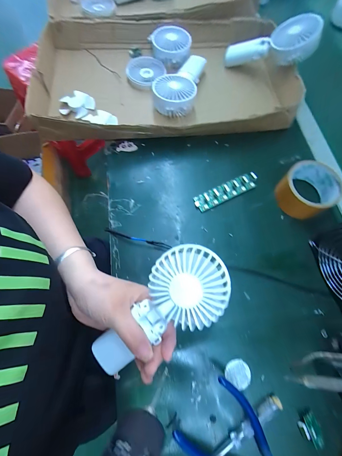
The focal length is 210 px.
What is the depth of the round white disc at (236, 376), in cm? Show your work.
Opposite edges: (227, 363), (250, 383)
Actual size ≈ 4.2 cm
Apparent size = √((250 − 227)² + (383 − 363)²) = 30 px
Depth = focal length × actual size ÷ apparent size = 210 × 4.2 ÷ 30 = 29.4 cm
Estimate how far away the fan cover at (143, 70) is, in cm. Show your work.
Opposite edges: (125, 72), (166, 72)
Actual size ≈ 9.5 cm
Apparent size = 166 − 125 = 41 px
Depth = focal length × actual size ÷ apparent size = 210 × 9.5 ÷ 41 = 48.7 cm
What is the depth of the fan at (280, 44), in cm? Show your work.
Opposite edges: (225, 66), (324, 21)
Actual size ≈ 23.8 cm
Apparent size = √((324 − 225)² + (66 − 21)²) = 109 px
Depth = focal length × actual size ÷ apparent size = 210 × 23.8 ÷ 109 = 45.9 cm
